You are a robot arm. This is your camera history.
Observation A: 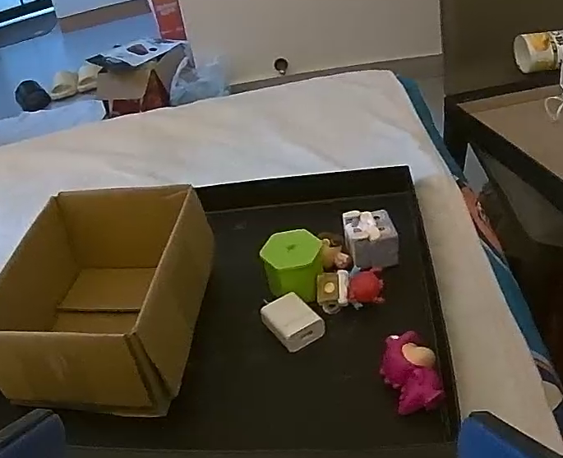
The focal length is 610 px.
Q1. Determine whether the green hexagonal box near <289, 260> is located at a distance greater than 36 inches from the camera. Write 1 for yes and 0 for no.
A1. 0

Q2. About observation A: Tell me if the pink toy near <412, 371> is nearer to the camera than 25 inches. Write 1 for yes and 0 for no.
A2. 1

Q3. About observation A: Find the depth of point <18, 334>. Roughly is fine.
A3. Point <18, 334> sits about 16 inches away.

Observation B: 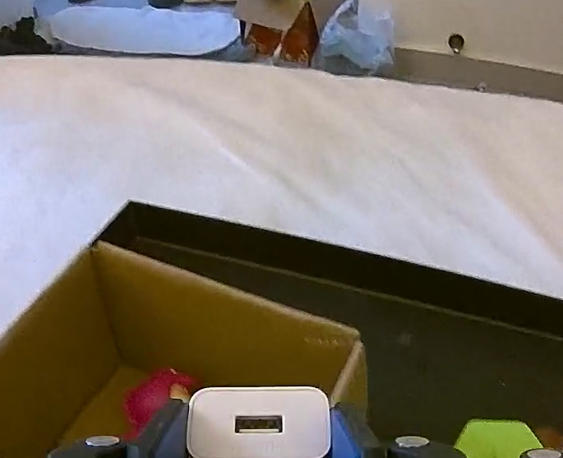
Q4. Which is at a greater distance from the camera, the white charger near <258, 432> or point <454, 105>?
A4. Point <454, 105>, it's more distant.

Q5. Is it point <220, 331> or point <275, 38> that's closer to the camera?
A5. Point <220, 331> is closer to the camera.

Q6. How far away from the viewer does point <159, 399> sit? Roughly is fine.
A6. Around 12 inches.

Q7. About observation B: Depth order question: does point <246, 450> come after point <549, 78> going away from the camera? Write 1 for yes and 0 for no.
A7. 0

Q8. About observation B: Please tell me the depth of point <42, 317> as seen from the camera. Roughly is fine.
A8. Looks like 11 inches.

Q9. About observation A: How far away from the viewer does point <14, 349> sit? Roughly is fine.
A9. Its depth is about 17 inches.

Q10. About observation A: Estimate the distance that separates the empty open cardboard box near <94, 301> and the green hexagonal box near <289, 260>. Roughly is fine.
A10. Around 8 inches, point to point.

